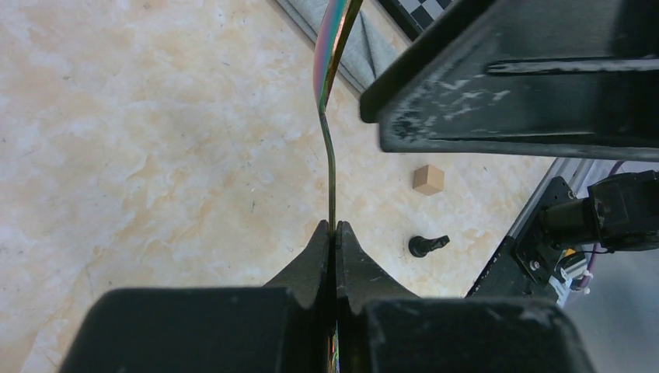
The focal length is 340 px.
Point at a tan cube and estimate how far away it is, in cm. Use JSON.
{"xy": [429, 175], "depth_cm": 38.4}
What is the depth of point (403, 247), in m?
0.37
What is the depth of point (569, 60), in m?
0.09
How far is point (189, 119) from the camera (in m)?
0.30
